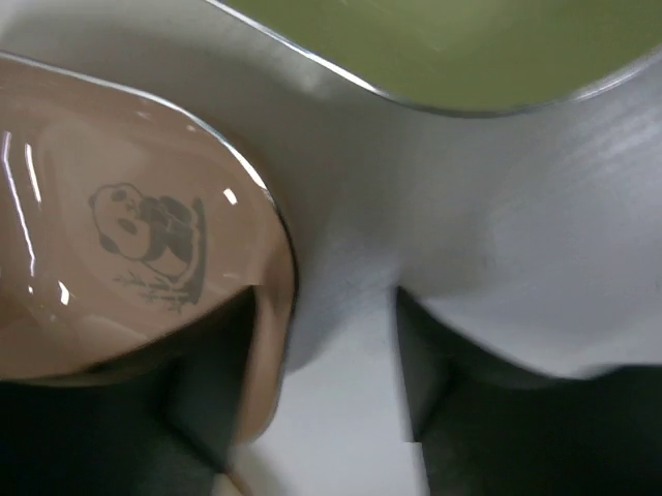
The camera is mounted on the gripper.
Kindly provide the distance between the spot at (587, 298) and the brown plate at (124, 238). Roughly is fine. Approx. 172 millimetres
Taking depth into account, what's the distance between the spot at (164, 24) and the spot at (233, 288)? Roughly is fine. Approx. 94 millimetres
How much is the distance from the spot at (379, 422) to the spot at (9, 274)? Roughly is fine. Approx. 178 millimetres
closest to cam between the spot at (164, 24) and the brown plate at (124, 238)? The spot at (164, 24)
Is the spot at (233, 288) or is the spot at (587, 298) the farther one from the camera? The spot at (233, 288)
